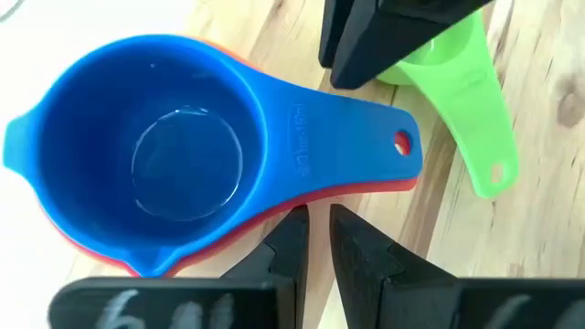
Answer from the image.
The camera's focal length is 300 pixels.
Question for the scene: gripper goes 2cm ahead in its facing direction — is the blue plastic measuring cup near column 183, row 151 still beyond it? Answer in JSON.
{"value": true}
How far do I shift left or right to line up with the blue plastic measuring cup near column 183, row 151? Measure in cm. Answer in JSON. Use signs: + is right.
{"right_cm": -6.0}
Which way should the end effector shift to line up with the red cup near column 365, row 187, left or right? Answer in JSON.
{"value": "right"}
